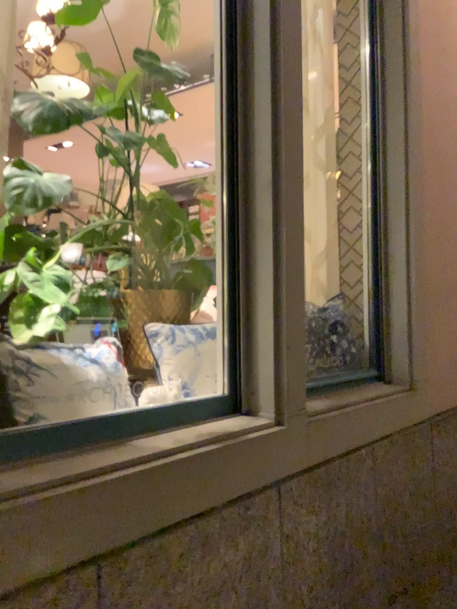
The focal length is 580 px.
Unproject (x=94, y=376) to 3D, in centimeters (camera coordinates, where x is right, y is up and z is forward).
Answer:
(-32, -17, 140)

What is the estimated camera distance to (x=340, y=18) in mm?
2744

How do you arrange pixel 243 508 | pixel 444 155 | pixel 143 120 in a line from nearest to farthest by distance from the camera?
pixel 243 508
pixel 143 120
pixel 444 155

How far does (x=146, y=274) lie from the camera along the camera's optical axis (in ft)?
6.74

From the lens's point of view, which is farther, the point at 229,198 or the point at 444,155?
the point at 444,155

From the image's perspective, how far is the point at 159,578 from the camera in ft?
3.94

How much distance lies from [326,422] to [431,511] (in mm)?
1030

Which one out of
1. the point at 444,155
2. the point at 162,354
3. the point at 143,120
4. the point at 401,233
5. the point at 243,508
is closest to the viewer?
the point at 243,508

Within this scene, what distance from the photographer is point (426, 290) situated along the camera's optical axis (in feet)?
8.64

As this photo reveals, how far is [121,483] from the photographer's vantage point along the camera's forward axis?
3.79 ft

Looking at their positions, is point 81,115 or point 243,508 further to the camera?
point 81,115

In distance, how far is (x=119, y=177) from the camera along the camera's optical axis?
1997 mm

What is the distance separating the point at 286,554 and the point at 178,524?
1.49 feet

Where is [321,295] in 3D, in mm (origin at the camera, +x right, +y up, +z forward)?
(455, 43, 2818)

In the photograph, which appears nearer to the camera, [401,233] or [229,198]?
[229,198]

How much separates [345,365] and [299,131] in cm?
108

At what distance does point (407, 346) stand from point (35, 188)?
1.66 m

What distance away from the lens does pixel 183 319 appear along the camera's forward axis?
6.75 feet

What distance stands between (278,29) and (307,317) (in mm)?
1070

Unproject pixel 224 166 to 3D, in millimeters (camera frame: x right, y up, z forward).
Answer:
(-13, 418, 1740)

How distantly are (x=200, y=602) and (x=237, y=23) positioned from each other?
158 cm

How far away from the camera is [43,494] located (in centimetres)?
102

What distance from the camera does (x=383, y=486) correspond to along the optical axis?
211cm
